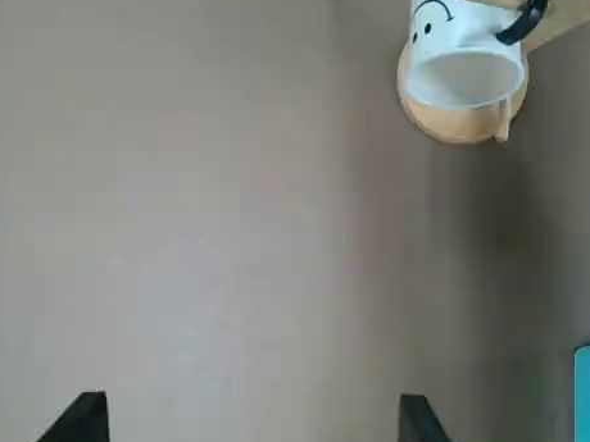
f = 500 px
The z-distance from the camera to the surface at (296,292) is 60.6 cm.
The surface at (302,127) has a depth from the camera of 59.3 cm.
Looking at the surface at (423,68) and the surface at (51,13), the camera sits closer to the surface at (423,68).
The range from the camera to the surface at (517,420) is 62.2 cm.
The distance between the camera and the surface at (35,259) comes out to 59.8 cm.
